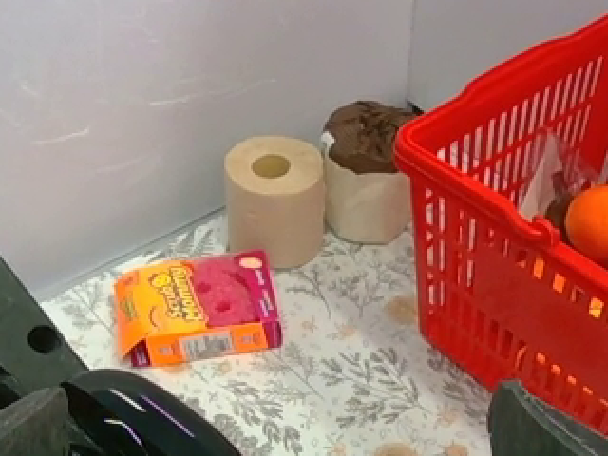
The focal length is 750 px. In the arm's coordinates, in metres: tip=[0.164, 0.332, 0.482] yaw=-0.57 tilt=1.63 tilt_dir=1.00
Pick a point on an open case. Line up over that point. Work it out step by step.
Open case: pixel (162, 451)
Where the gripper would land: below the picture
Offset right in the picture ≈ -0.023 m
Offset up in the picture ≈ -0.007 m (as if seen from straight overhead; perspective puts the point's pixel above the landing spot)
Picture right, in the arm's axes = (cos(yaw), sin(yaw)) = (cos(-0.57), sin(-0.57)) = (0.842, -0.540)
Picture up, in the arm's axes = (-sin(yaw), cos(yaw)) = (0.540, 0.842)
Move = offset right * picture right + offset up * picture up = -0.023 * (0.842, -0.540) + (-0.007) * (0.540, 0.842) = (-0.023, 0.007) m
New position = tip + move = (0.164, 0.332) + (-0.023, 0.007) = (0.141, 0.339) m
Distance to move = sqrt((-0.023)^2 + 0.007^2) = 0.024 m
Lined up to begin with (within 0.02 m)? 0.024 >= 0.02, so no
